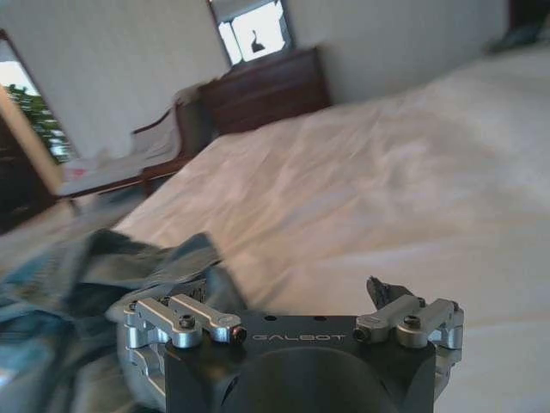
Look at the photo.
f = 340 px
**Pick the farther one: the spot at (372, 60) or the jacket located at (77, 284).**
the spot at (372, 60)

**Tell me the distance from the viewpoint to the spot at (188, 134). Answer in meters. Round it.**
3.2 metres

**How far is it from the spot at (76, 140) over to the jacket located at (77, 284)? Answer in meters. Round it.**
4.5 metres

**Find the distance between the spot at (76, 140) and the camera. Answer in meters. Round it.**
4.2 metres

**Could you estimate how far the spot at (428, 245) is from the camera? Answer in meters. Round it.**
0.5 metres

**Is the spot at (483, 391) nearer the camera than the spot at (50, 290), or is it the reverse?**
the spot at (483, 391)

